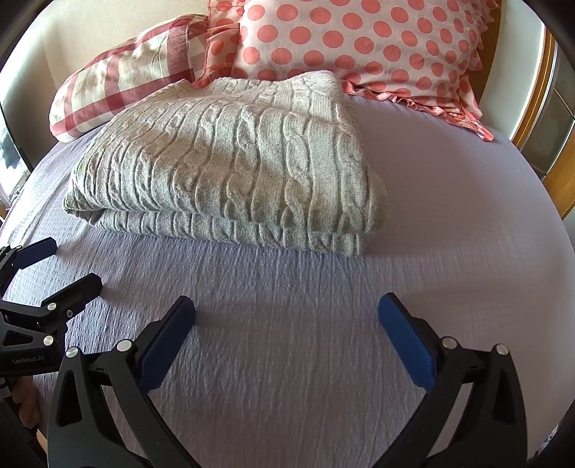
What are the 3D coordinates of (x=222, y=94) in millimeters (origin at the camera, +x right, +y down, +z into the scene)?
(-70, -153, 201)

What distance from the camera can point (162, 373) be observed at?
0.064m

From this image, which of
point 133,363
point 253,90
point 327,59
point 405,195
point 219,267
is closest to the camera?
point 133,363

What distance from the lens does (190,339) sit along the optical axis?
0.099m

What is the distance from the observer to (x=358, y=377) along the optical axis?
87 mm

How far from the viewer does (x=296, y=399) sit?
0.083m

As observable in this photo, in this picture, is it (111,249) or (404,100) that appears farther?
(404,100)

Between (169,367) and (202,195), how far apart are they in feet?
0.254

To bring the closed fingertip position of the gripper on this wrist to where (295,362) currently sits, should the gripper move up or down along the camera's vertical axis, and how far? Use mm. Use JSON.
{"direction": "down", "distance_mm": 24}

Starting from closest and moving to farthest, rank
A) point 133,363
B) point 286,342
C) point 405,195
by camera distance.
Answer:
point 133,363, point 286,342, point 405,195

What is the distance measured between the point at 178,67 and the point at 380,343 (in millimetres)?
389

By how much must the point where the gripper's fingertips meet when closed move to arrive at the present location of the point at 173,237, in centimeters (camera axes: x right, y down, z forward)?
(-7.6, -3.4, 0.5)

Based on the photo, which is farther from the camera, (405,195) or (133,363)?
(405,195)

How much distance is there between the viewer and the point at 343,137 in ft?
0.308

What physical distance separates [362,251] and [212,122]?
0.363 ft

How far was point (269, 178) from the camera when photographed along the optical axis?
0.097 metres

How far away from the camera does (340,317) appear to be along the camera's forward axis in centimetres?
10.5

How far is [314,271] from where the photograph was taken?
0.390 ft

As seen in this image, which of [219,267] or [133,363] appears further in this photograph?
[219,267]

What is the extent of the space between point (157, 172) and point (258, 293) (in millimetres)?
81

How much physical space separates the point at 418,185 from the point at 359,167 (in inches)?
4.39

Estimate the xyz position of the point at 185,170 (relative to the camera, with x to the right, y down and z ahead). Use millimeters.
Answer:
(-48, -30, 95)

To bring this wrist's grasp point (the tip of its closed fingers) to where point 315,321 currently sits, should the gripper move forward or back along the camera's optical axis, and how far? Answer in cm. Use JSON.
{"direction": "back", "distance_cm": 2.6}

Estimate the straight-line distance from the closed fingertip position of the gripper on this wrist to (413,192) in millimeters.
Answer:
129

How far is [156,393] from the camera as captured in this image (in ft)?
0.261

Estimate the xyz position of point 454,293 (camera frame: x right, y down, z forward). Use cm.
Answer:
(10.7, 3.8, 10.9)

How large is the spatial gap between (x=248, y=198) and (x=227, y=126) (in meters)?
0.046
